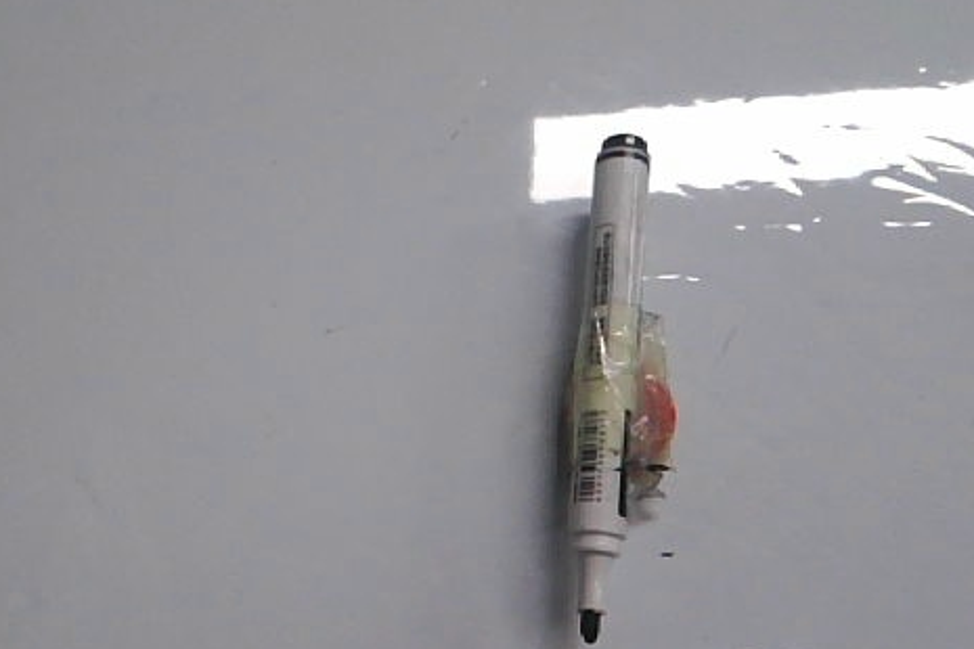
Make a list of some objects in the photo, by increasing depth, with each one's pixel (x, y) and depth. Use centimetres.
white marker: [604, 388], 26.1 cm
clear plastic wrapper: [623, 356], 26.4 cm

